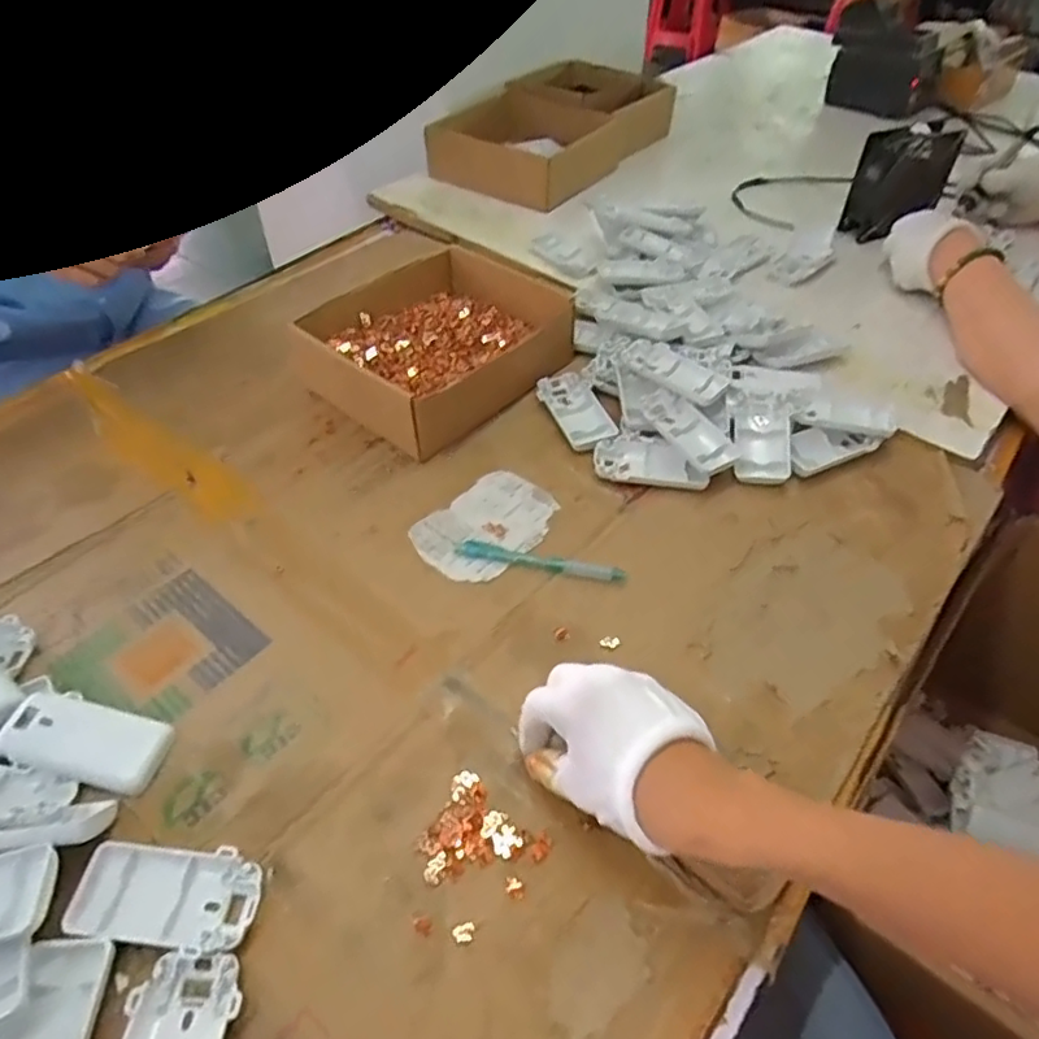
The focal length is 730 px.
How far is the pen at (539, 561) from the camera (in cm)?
55.8
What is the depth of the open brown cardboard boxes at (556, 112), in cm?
106.4
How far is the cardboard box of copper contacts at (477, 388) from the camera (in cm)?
71.1
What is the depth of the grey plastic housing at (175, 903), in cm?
39.4
